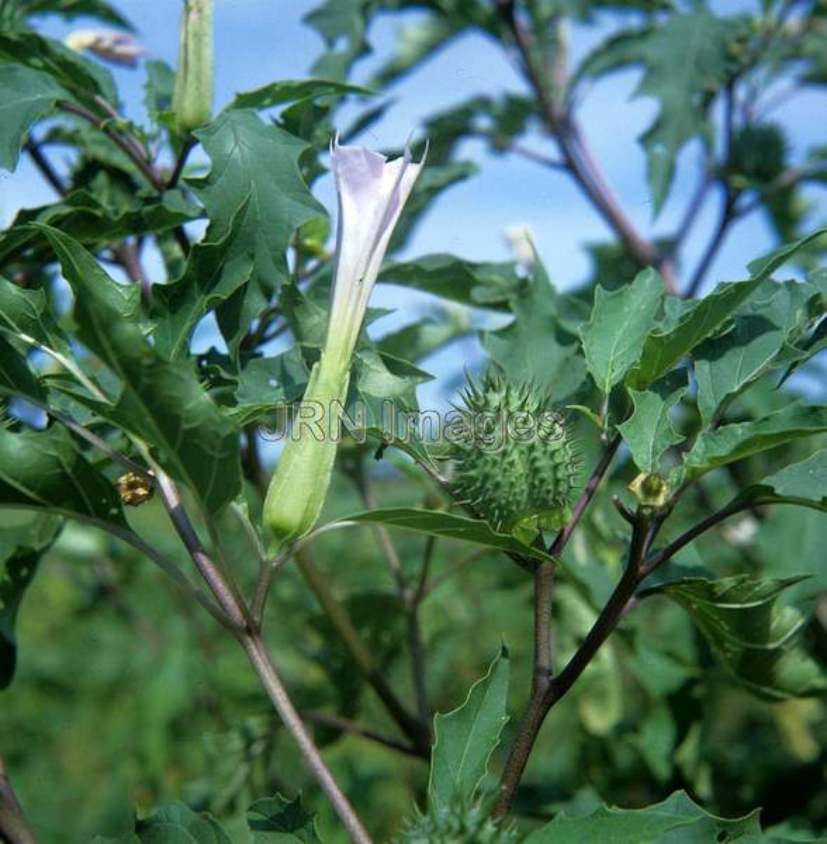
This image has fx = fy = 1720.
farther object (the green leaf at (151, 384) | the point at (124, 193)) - The point at (124, 193).
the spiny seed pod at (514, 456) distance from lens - 38 centimetres.
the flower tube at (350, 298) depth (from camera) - 37 centimetres.
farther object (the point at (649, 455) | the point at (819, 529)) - The point at (819, 529).
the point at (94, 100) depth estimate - 44 centimetres.
